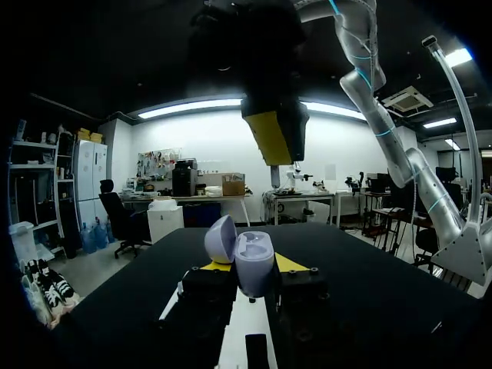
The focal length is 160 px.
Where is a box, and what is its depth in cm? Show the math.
Pixel: (233, 181)
Opposite edges: (222, 184), (244, 184)
Span in pixels = 244 - 222 = 22 px
True span ≈ 33.3 cm
Distance from the camera = focal length × true span / span in pixels = 160 × 33.3 / 22 = 242.2 cm
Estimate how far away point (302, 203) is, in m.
3.230
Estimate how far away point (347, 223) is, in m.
3.286
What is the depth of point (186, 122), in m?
2.982
